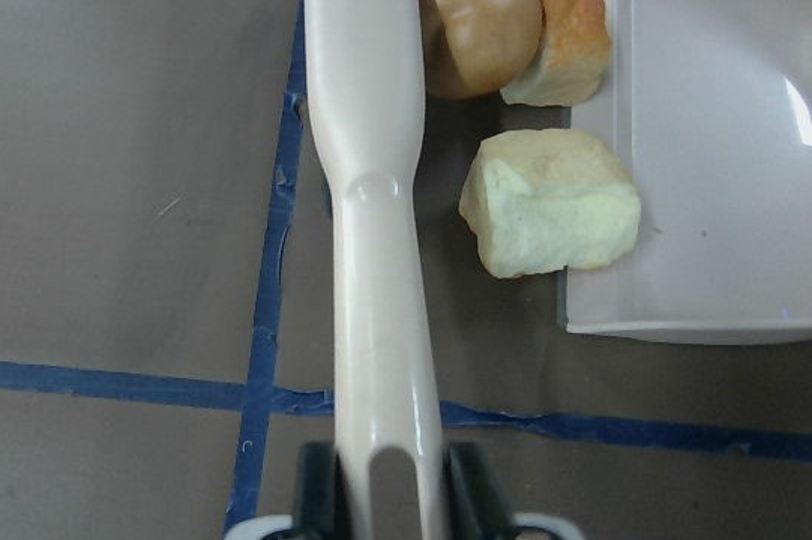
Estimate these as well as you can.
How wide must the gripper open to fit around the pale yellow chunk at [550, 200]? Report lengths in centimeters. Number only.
6.5
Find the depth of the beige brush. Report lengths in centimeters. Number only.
17.1
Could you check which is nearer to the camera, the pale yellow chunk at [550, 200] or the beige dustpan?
pale yellow chunk
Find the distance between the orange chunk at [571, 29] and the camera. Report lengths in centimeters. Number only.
27.2
